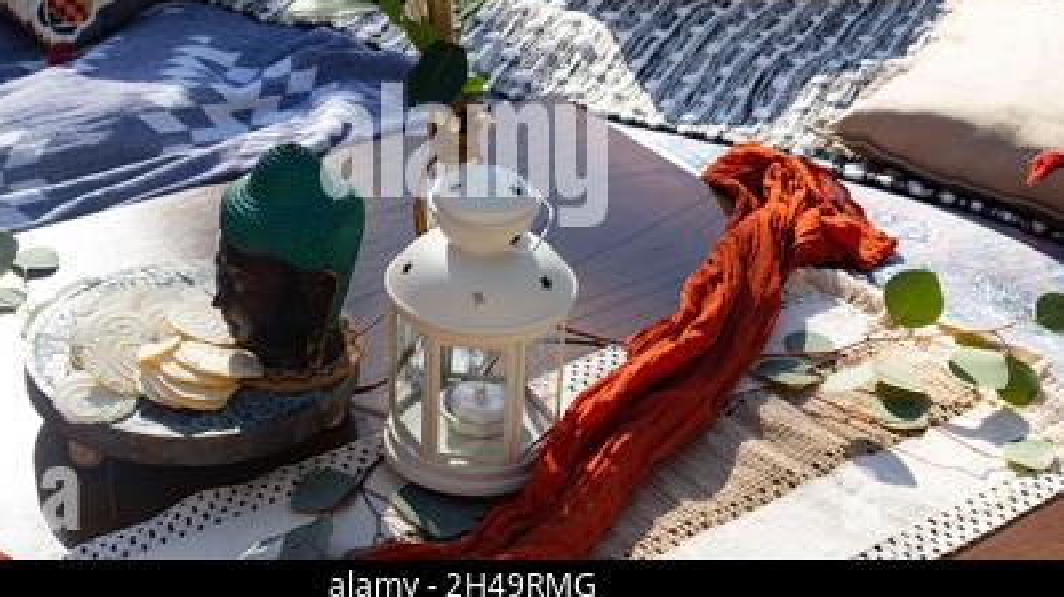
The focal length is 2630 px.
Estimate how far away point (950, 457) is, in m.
1.858
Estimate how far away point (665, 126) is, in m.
2.504
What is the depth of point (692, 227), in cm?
211.5
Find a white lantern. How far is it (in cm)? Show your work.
Pixel: (473, 337)
Opposite edges: (457, 494), (489, 166)
Size in the image = sqrt((489 - 457)**2 + (494 - 166)**2) = 330 px
Actual size ~ 21.6 cm
Depth = focal length * actual size / size in the image = 2630 * 21.6 / 330 = 172.1 cm
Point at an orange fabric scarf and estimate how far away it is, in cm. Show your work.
Pixel: (673, 358)
Opposite edges: (502, 555), (833, 177)
Size in the image = sqrt((833 - 502)**2 + (555 - 177)**2) = 502 px
Actual size ~ 36.2 cm
Depth = focal length * actual size / size in the image = 2630 * 36.2 / 502 = 189.7 cm
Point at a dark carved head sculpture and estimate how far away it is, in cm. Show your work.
Pixel: (289, 259)
Opposite edges: (284, 369), (292, 145)
Size in the image = sqrt((292 - 284)**2 + (369 - 145)**2) = 224 px
Actual size ~ 15.0 cm
Depth = focal length * actual size / size in the image = 2630 * 15.0 / 224 = 176.1 cm
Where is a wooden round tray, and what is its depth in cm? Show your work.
Pixel: (158, 422)
Opposite edges: (28, 342), (310, 438)
Size in the image = sqrt((310 - 28)**2 + (438 - 342)**2) = 298 px
Actual size ~ 20.0 cm
Depth = focal length * actual size / size in the image = 2630 * 20.0 / 298 = 176.5 cm
